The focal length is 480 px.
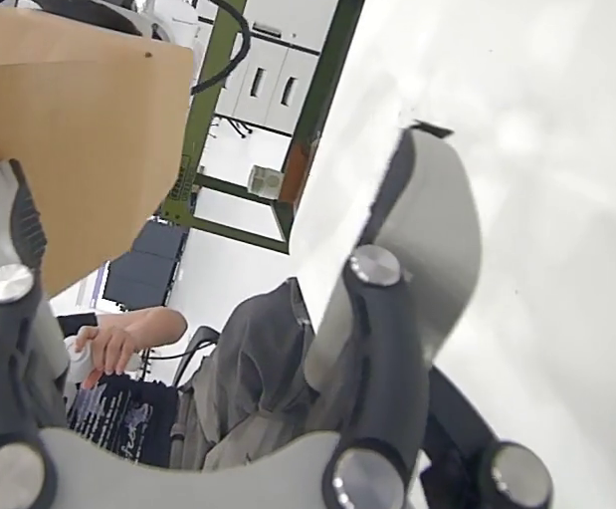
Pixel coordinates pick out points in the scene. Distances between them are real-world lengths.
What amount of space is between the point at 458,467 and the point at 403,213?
43mm

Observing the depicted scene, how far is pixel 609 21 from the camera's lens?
23.5 centimetres

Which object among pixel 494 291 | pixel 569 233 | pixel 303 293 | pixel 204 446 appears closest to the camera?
pixel 569 233

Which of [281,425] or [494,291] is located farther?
[281,425]

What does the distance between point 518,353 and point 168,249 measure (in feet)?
14.397

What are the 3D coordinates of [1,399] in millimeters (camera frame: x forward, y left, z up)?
(65, 44, -22)

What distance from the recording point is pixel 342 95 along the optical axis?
1.933ft

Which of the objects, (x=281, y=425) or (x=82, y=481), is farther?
(x=281, y=425)

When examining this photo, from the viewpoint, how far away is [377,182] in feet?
1.500

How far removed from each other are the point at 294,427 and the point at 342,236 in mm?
316

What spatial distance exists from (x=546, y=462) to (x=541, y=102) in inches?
6.93

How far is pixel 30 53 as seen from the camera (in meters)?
0.151

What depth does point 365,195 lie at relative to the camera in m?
0.477

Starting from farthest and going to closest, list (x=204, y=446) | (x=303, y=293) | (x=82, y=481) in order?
1. (x=204, y=446)
2. (x=303, y=293)
3. (x=82, y=481)

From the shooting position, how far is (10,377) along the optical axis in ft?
0.224

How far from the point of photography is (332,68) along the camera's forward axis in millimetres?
1246

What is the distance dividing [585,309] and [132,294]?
15.025 ft

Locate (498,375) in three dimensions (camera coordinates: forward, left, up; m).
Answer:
(0.281, -0.095, -0.061)

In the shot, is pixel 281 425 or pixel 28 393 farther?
pixel 281 425

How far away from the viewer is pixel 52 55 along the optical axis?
152 millimetres

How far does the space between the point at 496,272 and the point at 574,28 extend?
0.449 ft

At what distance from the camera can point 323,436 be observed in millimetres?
73

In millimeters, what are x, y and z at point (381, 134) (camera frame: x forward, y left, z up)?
(465, -67, 113)
